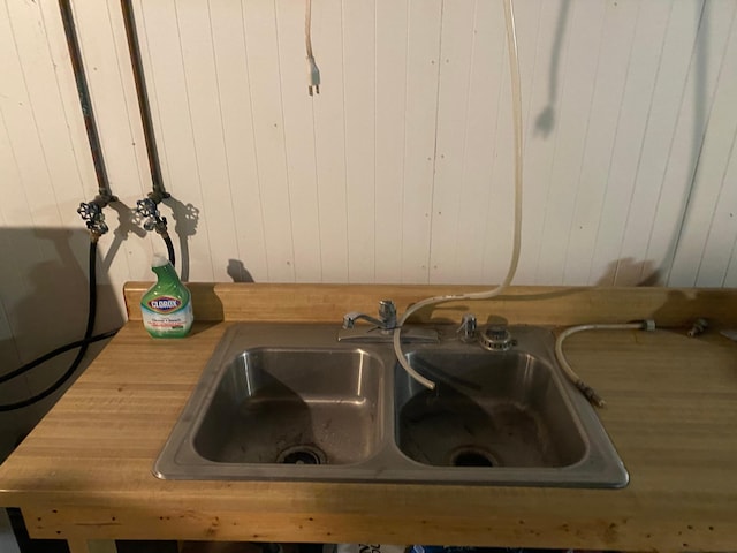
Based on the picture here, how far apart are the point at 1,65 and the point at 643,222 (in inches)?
53.9

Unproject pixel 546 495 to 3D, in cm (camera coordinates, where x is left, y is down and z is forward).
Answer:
(-25, 31, 77)

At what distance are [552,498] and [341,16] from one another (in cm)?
91

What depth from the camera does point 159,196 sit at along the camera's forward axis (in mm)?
1153

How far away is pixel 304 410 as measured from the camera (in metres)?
1.17

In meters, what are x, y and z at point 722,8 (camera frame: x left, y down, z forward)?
(-0.66, -0.50, 1.01)

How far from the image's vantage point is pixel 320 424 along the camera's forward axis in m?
1.14

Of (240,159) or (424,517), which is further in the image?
(240,159)

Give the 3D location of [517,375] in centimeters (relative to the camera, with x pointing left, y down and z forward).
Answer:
(-31, 21, 113)

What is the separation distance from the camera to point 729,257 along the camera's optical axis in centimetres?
122

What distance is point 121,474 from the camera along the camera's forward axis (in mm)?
805

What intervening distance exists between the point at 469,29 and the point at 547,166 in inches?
12.6

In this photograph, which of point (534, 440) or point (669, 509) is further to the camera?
point (534, 440)

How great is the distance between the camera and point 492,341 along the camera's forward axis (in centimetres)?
111

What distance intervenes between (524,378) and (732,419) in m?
0.36

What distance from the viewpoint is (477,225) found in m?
1.20

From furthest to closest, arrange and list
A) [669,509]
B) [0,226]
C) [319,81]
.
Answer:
[0,226]
[319,81]
[669,509]

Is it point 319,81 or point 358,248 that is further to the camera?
point 358,248

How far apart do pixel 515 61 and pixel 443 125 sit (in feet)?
0.67

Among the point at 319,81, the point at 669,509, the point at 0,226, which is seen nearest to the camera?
the point at 669,509

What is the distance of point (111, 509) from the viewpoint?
0.78m

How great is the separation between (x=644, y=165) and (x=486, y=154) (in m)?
0.33

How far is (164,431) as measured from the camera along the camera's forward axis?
2.93 feet
